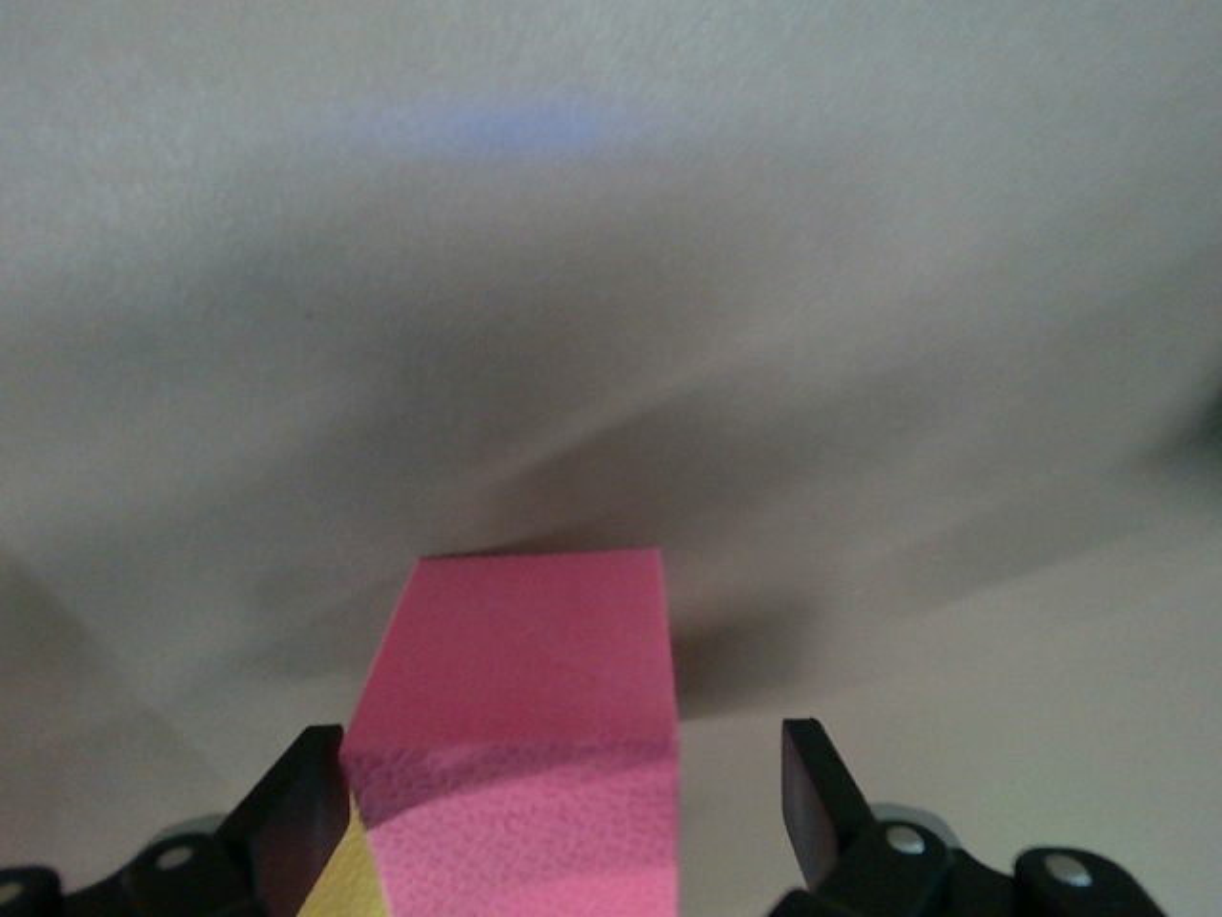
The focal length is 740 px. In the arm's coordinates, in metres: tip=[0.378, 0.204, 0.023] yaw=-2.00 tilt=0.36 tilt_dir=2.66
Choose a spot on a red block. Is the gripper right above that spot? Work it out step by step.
Red block: pixel (526, 690)
Where the gripper would land: (566, 730)
Offset right in the image ≈ -0.006 m
Offset up in the image ≈ 0.027 m
Image right, in the arm's axes = (cos(yaw), sin(yaw)) = (cos(-2.00), sin(-2.00)) = (-0.416, -0.909)
Image up, in the arm's axes = (-sin(yaw), cos(yaw)) = (0.909, -0.416)
Move = offset right × image right + offset up × image up = -0.006 × (-0.416, -0.909) + 0.027 × (0.909, -0.416) = (0.027, -0.006) m
Target = tip + move = (0.378, 0.204) + (0.027, -0.006) = (0.405, 0.198) m
Distance to move = √(0.027² + (-0.006)²) = 0.028 m
Lined up (within 0.02 m)? 0.028 ≥ 0.02, so no
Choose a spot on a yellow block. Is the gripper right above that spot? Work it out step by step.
Yellow block: pixel (354, 870)
Where the gripper would land: (566, 730)
Offset right in the image ≈ -0.055 m
Offset up in the image ≈ -0.047 m
Image right, in the arm's axes = (cos(yaw), sin(yaw)) = (cos(-2.00), sin(-2.00)) = (-0.416, -0.909)
Image up, in the arm's axes = (-sin(yaw), cos(yaw)) = (0.909, -0.416)
Move = offset right × image right + offset up × image up = -0.055 × (-0.416, -0.909) + (-0.047) × (0.909, -0.416) = (-0.020, 0.070) m
Target = tip + move = (0.378, 0.204) + (-0.020, 0.070) = (0.358, 0.274) m
Distance to move = √((-0.020)² + 0.070²) = 0.073 m
Lined up (within 0.02 m)? 0.073 ≥ 0.02, so no
